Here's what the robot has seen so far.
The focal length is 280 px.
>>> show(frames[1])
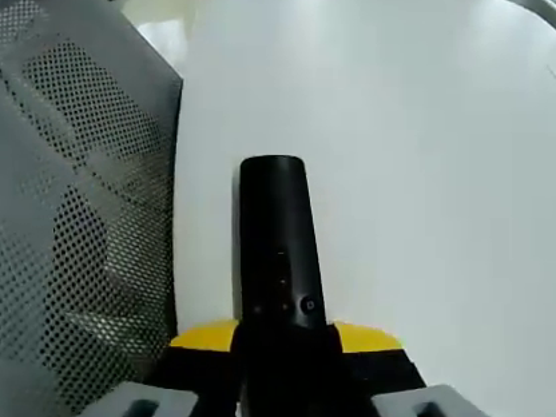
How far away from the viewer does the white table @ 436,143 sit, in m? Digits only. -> 0.182
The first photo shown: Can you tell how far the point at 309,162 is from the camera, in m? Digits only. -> 0.177
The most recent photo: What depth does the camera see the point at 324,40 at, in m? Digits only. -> 0.252
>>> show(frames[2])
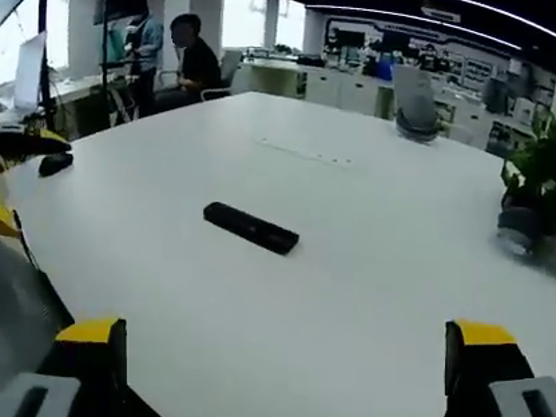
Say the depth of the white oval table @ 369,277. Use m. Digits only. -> 0.344
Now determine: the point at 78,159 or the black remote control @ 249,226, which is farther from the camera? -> point at 78,159
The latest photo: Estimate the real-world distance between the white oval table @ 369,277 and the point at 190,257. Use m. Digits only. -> 0.235
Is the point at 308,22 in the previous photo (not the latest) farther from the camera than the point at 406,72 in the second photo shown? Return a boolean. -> False
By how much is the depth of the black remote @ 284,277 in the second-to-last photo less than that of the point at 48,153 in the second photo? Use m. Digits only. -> 0.410
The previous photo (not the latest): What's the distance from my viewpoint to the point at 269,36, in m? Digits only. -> 0.259
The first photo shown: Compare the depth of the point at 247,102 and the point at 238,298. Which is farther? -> point at 247,102
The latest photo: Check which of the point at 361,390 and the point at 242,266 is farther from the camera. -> point at 242,266
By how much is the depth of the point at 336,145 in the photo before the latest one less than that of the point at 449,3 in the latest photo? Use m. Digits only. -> 2.895
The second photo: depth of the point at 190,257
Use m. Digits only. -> 0.356
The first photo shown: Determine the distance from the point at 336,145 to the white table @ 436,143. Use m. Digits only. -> 0.079
